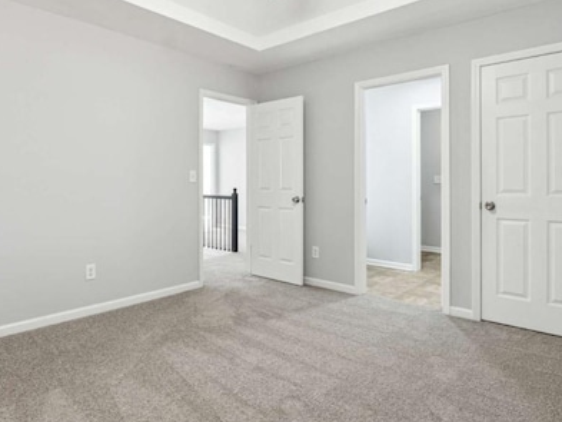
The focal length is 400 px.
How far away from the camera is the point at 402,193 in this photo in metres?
5.45

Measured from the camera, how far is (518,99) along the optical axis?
305 centimetres

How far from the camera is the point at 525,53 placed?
299 cm

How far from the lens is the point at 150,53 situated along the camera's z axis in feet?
12.1

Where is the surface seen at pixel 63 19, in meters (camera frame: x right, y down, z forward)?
(-1.75, -1.54, 3.07)

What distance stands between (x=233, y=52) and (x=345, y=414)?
334cm

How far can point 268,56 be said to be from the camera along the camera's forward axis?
4125 mm

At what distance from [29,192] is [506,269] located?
12.2 feet

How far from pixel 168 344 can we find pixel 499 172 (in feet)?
9.15

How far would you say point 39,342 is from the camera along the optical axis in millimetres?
2797

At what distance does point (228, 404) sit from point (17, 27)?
9.72 ft

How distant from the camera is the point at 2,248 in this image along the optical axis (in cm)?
286

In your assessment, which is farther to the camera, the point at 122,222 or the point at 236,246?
the point at 236,246

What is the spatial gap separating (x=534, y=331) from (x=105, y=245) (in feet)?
11.4

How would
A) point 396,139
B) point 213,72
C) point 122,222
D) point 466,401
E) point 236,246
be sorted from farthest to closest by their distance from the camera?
point 236,246 > point 396,139 > point 213,72 > point 122,222 > point 466,401

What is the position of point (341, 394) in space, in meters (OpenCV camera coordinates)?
(0.31, 0.96, 2.20)

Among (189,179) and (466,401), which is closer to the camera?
(466,401)

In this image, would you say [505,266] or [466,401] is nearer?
[466,401]

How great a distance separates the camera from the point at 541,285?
3.06m

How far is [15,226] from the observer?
2.92 meters

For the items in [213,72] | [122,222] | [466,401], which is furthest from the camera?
[213,72]

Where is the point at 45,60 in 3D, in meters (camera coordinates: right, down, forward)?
(-1.84, -1.17, 2.99)

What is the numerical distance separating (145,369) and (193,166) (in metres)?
2.23
